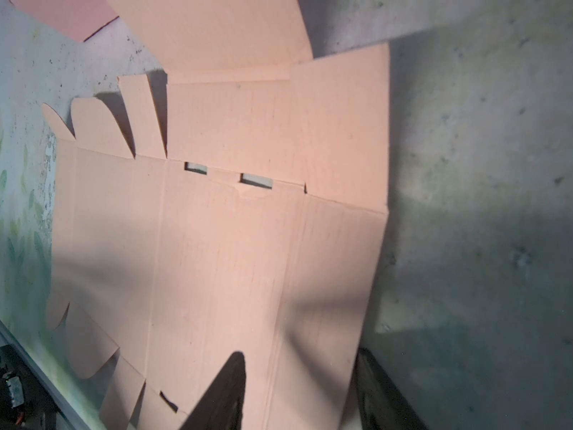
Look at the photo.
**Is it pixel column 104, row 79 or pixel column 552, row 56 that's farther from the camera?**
pixel column 104, row 79

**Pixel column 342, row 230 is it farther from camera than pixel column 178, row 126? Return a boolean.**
false

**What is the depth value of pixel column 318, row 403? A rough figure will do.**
0.10 metres

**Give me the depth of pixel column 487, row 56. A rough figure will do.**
0.07 metres

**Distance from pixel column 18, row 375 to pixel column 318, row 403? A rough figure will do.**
0.45 metres

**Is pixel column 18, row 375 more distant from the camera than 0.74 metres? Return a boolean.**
false

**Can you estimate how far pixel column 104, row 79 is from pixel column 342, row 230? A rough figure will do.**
0.23 metres

